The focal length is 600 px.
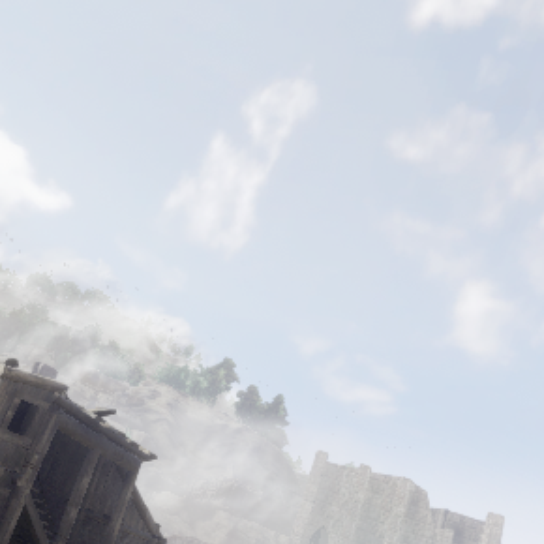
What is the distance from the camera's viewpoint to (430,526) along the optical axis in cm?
6215

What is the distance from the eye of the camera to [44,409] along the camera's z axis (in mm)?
17271

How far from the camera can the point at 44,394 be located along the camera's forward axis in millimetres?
17283

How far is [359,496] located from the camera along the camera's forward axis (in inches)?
2526

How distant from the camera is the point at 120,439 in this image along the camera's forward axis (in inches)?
768

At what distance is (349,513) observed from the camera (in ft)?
208

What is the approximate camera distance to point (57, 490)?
19835mm

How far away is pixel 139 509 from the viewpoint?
926 inches

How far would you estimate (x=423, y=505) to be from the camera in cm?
6336
